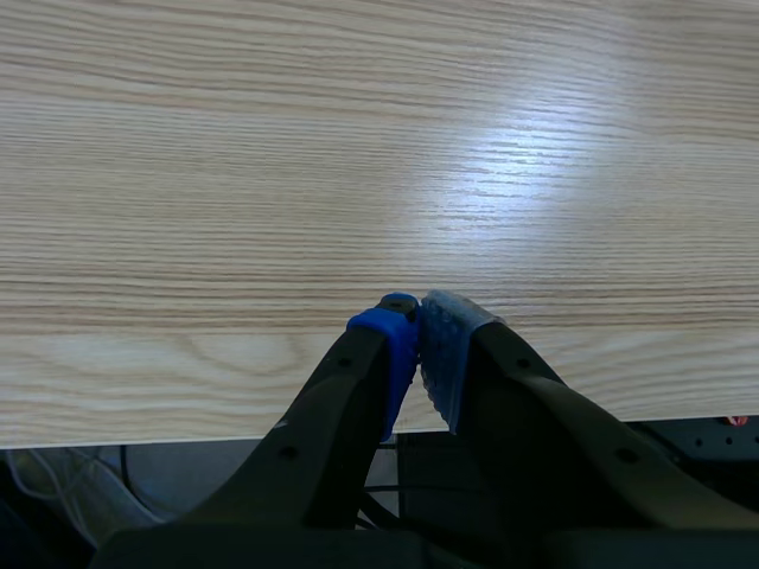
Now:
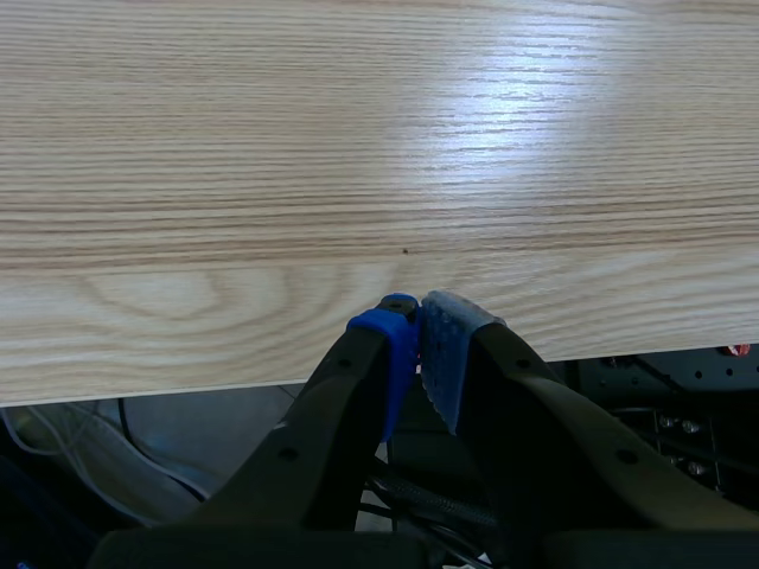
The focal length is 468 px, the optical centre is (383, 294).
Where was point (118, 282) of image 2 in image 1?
[210, 341]
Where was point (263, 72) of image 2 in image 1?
[338, 171]
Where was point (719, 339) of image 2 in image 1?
[719, 410]
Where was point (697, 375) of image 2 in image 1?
[698, 442]
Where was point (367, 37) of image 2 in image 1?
[422, 145]
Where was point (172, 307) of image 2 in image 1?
[255, 364]
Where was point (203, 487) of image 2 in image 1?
hidden
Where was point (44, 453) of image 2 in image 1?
[40, 497]
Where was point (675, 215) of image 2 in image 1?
[677, 300]
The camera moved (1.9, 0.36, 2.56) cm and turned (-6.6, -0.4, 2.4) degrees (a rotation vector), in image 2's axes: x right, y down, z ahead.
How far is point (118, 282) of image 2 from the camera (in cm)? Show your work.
In image 1: (210, 341)
Lens distortion: small
With the camera's turn undone = (210, 341) rotated by (6.6, 0.4, -2.4) degrees = (216, 294)
Parallax in x = 216 - 118 = 98 px
Pixels from centre = 216 - 383 = -167 px
Depth = (focal length * move right - pixels from centre * move ahead) / parallax = (468 * 1.9 - (-167) * 2.56) / 98 = (889.2 - (-427.52)) / 98 = 1316.72 / 98 = 13.4 cm
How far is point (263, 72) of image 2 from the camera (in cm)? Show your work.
In image 1: (338, 171)
Lens distortion: small
With the camera's turn undone = (338, 171) rotated by (6.6, 0.4, -2.4) degrees = (333, 113)
Parallax in x = 333 - 263 = 70 px
Pixels from centre = 333 - 383 = -50 px
Depth = (focal length * move right - pixels from centre * move ahead) / parallax = (468 * 1.9 - (-50) * 2.56) / 70 = (889.2 - (-128)) / 70 = 1017.2 / 70 = 14.5 cm
